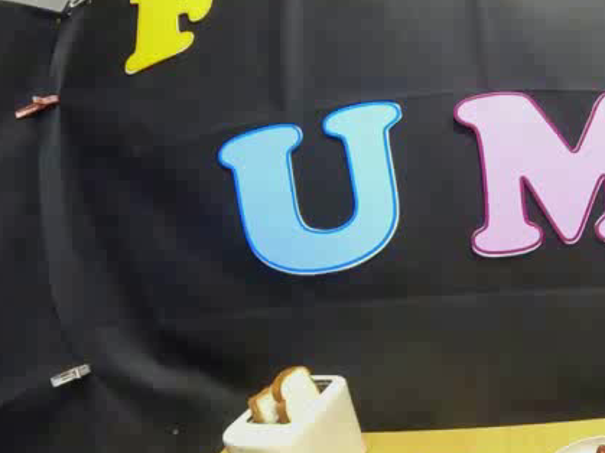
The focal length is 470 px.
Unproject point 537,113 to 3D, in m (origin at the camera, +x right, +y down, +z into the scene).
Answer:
(0.356, -0.236, 0.697)

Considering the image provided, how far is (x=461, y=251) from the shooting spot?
755 millimetres

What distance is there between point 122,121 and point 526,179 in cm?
84.5

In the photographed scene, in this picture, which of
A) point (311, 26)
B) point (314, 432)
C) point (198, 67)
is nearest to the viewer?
point (314, 432)

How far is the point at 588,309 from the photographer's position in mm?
678

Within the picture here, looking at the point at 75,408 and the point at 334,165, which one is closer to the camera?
the point at 334,165

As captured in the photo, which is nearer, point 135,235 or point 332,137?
point 332,137

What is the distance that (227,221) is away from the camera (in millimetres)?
909

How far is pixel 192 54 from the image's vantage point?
0.929 m

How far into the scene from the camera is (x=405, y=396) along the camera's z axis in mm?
806

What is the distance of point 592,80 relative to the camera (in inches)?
26.07

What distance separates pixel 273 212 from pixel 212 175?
15.9cm

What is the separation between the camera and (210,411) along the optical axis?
98.7cm

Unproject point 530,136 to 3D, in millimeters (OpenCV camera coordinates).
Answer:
(348, -188, 703)

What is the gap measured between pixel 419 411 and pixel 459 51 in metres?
0.759

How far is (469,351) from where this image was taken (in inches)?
29.82

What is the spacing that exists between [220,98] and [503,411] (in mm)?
879

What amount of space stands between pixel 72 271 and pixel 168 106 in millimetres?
471

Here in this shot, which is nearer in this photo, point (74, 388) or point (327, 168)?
point (327, 168)

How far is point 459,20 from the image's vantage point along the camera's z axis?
29.07 inches

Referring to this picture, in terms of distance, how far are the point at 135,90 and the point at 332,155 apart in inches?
20.62

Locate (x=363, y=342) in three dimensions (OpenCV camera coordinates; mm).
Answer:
(108, 240, 829)

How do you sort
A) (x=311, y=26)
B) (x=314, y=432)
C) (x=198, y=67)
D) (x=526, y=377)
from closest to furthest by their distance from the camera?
(x=314, y=432) < (x=526, y=377) < (x=311, y=26) < (x=198, y=67)
